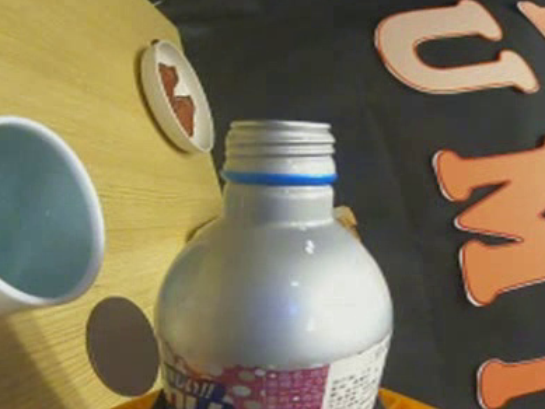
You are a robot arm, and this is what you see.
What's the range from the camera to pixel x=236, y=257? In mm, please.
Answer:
106 millimetres
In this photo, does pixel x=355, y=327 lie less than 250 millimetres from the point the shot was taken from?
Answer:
Yes
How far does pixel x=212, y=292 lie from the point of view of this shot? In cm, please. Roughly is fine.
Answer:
10 centimetres
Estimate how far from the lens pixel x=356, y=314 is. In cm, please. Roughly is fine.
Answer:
10 centimetres
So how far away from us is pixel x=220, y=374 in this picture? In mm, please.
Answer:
101 millimetres
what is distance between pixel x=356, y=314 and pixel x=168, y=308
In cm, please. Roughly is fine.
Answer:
5 centimetres
